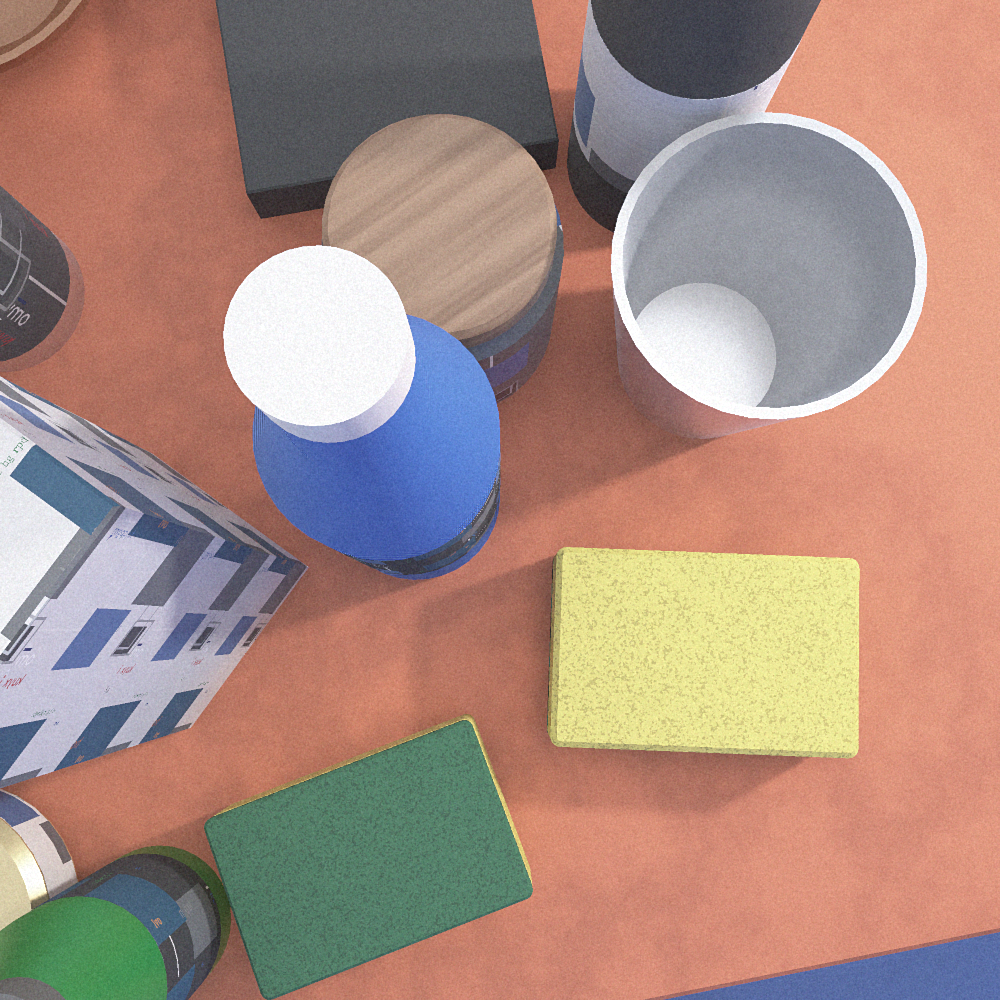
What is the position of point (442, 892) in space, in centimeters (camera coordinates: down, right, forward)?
(12.5, -1.8, 37.0)

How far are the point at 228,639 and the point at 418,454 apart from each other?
0.153m

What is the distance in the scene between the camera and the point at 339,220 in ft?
1.067

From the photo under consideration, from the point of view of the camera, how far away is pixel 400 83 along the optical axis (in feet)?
1.341

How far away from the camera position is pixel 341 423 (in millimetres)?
189

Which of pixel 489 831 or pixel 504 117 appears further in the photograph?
pixel 504 117

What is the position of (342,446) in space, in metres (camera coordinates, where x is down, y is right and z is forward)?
(-0.010, -0.029, 0.212)

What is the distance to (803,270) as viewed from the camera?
38.0 centimetres

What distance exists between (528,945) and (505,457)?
0.558 feet

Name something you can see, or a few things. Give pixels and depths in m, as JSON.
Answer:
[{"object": "bottle", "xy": [364, 414], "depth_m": 0.190}]

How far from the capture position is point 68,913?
31.3 centimetres

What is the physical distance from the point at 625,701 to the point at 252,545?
0.432 feet

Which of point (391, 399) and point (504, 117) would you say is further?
point (504, 117)

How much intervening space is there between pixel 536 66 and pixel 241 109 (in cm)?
10.4

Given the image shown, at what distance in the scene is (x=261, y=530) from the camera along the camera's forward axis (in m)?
0.418

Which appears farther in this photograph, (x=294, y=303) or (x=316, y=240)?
(x=316, y=240)

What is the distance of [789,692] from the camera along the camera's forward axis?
37.9 cm

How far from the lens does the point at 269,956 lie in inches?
14.48
